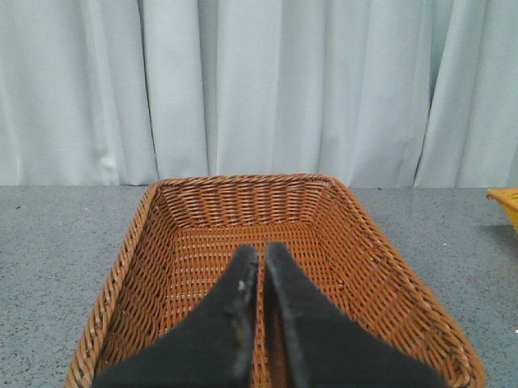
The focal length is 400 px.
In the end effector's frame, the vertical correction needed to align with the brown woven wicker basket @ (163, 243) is 14.8 cm down.
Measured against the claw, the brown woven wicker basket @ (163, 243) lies left.
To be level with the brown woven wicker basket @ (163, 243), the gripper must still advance 28.7 cm.
